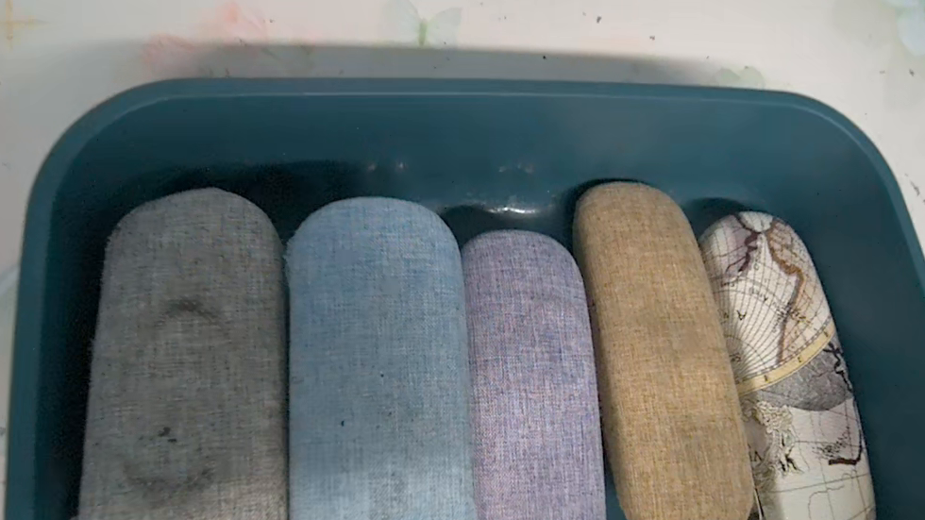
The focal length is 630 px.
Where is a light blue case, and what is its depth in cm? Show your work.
Location: (378, 337)
Edges: (288, 464), (471, 463)
Span in the image = √((471 - 288)² + (464 - 463)²) = 183 px
Real span ≈ 5.7 cm
Depth = focal length × real span / span in the image = 630 × 5.7 / 183 = 19.6 cm
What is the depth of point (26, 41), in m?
0.290
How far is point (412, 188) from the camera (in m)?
0.298
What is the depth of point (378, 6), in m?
0.337
